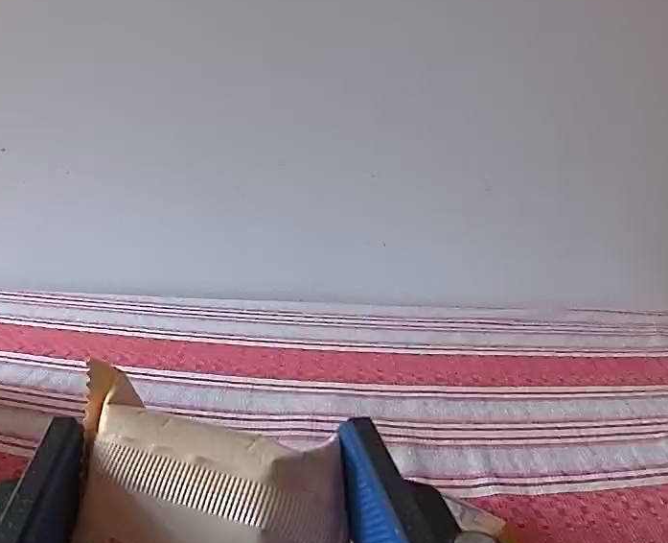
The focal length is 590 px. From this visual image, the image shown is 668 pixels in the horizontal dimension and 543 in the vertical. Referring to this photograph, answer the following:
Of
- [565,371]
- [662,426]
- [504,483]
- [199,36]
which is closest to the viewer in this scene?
[504,483]

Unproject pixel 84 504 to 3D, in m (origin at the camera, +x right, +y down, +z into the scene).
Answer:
(-0.043, 0.042, 0.092)

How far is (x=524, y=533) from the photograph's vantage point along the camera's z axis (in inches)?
9.54

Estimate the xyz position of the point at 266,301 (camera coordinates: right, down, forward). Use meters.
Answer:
(-0.058, 0.026, 0.508)

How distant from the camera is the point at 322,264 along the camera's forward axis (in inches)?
20.18

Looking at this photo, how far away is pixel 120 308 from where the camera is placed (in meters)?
0.472

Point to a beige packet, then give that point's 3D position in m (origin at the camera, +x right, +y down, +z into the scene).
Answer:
[231, 540], at (-0.015, 0.044, 0.088)

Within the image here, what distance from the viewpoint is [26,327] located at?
1.355ft

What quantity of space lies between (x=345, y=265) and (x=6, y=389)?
0.976 feet

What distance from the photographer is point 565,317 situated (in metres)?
0.517

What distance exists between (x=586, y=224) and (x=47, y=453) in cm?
52.1

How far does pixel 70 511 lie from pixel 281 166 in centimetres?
41.8

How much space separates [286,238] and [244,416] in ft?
0.685

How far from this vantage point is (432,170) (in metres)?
0.495

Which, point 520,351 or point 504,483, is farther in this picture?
point 520,351

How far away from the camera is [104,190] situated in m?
0.483

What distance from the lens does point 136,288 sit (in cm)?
51.0

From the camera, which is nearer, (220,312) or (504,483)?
(504,483)
